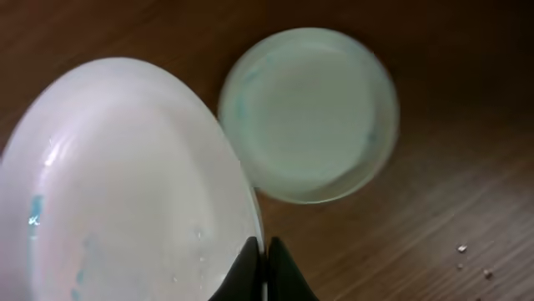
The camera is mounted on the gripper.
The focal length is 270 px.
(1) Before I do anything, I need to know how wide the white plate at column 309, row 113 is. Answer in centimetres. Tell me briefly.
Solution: 19.3 cm wide.
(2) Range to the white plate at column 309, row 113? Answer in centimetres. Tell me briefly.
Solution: It's about 30.7 cm away.
